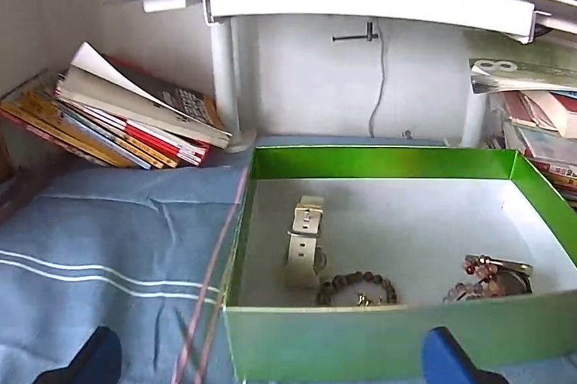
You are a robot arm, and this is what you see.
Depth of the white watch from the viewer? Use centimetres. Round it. 29 cm
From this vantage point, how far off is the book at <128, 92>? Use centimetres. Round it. 45 cm
